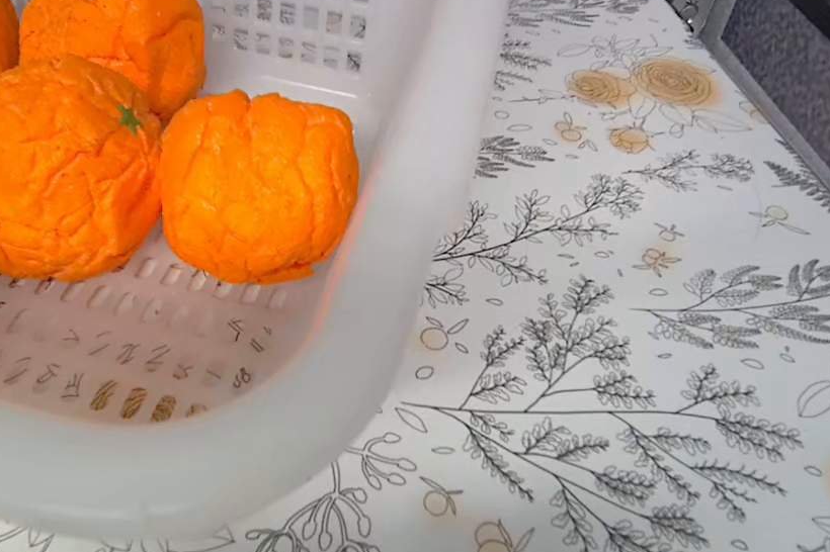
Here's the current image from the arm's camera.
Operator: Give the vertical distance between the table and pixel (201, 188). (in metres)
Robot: about 0.050 meters
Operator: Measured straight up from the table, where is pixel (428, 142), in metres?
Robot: about 0.106 meters
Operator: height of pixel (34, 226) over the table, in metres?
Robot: about 0.039 meters
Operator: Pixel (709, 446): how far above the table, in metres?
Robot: about 0.000 meters
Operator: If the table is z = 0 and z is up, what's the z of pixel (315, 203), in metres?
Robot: about 0.045 meters
